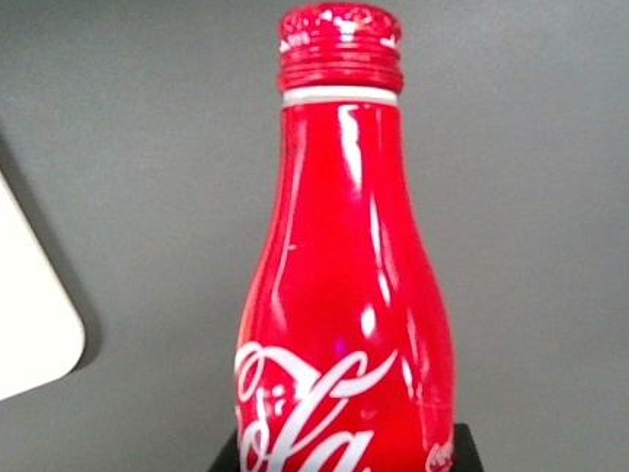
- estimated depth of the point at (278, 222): 12.2 cm
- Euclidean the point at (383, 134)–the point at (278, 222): 2.9 cm
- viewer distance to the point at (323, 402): 11.0 cm
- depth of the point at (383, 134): 12.1 cm
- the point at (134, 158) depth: 40.5 cm
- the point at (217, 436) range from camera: 44.1 cm
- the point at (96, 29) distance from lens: 39.1 cm
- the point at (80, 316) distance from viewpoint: 42.9 cm
